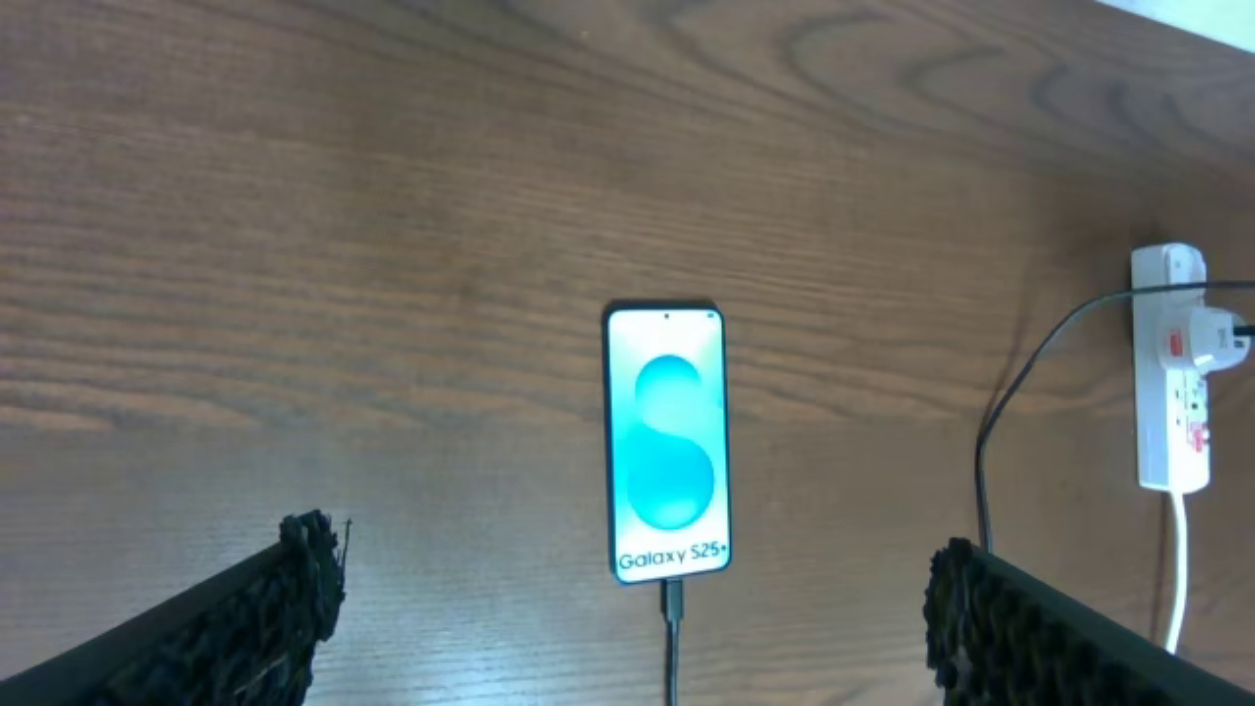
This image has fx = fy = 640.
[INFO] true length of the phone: 15.9 cm
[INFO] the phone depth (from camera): 37.1 cm
